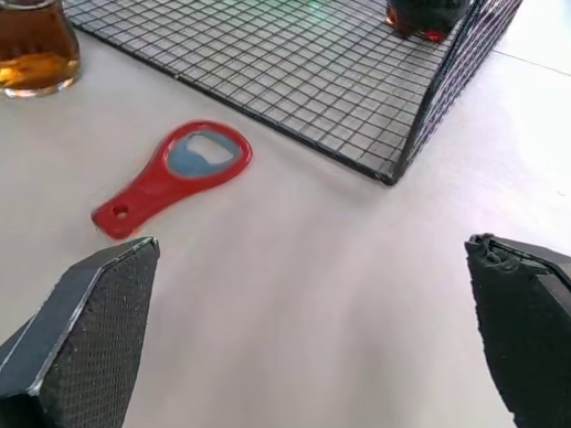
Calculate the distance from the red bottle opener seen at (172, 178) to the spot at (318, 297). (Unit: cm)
Roughly 9.0 cm.
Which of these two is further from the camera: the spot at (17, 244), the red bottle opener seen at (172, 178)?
The red bottle opener seen at (172, 178).
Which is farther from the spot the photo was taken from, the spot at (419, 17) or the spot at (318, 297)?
The spot at (419, 17).
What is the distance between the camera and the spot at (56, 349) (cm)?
Roughly 5.9 cm.
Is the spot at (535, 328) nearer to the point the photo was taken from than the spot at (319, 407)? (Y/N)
Y.
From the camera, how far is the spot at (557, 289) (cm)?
Roughly 7.2 cm.
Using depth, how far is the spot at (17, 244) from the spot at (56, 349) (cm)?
Roughly 14.0 cm.
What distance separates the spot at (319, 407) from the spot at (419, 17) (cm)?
Roughly 29.3 cm.
